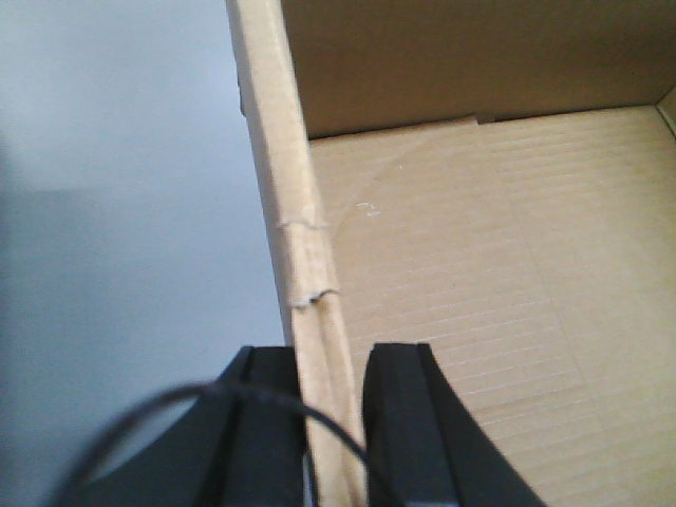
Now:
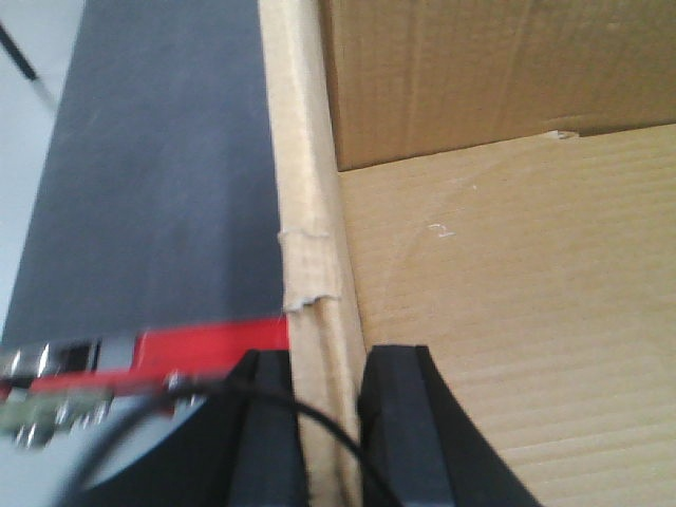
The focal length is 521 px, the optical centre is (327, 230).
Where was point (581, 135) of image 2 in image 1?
[497, 120]
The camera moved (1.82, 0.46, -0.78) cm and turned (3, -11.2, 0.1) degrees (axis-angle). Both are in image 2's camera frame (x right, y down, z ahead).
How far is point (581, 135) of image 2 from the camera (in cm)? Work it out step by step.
Same point in image 1: (497, 120)
Lens distortion: small
Corrected for the turn = (497, 120) rotated by (-3, 11.2, -0.1) degrees = (616, 139)
Parallax in x = 616 − 581 = 35 px
Pixels from centre = 616 − 327 = 289 px
Depth = (focal length × move right − pixels from centre × move ahead) / parallax = (521 × 1.82 − 289 × (-0.78)) / 35 = (948.22 − (-225.42)) / 35 = 1173.64 / 35 = 33.5 cm
